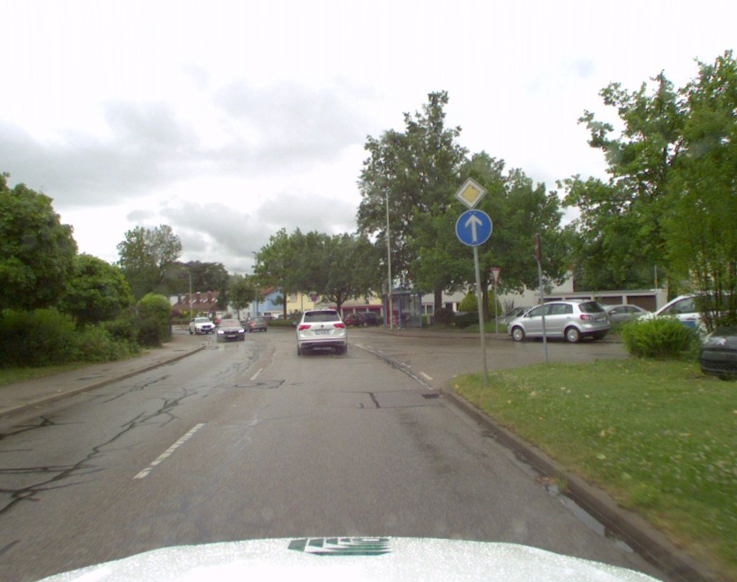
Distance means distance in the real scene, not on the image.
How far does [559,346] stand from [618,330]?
7244 millimetres

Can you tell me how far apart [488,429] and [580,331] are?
17.2 meters

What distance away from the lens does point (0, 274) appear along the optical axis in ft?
47.4

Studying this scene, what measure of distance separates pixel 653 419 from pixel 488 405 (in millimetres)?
2316

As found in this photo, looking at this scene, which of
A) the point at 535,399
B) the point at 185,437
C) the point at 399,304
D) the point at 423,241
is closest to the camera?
the point at 185,437

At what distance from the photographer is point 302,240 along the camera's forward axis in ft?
194

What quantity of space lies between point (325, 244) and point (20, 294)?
149 feet

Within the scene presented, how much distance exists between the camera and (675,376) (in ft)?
33.4

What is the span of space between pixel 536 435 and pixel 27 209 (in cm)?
1399

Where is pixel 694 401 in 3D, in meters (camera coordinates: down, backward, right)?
(1.28, -7.41, 3.77)

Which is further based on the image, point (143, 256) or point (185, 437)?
point (143, 256)

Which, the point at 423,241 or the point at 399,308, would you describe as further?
the point at 399,308

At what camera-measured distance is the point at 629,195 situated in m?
26.4

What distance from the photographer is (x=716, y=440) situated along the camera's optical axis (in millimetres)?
5387

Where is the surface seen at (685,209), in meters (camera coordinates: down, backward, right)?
(-1.67, -13.43, 6.61)

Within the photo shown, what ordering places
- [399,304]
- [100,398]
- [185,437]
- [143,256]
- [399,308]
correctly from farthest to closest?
[143,256] > [399,304] > [399,308] > [100,398] > [185,437]

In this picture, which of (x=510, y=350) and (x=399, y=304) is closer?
(x=510, y=350)

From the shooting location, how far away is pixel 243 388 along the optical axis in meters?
12.5

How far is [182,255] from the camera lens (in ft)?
235

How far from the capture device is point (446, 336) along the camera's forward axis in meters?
29.8

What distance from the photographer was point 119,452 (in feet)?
22.2

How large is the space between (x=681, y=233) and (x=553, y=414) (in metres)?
8.26

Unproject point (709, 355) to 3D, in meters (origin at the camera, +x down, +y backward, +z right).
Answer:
(1.06, -10.53, 5.59)
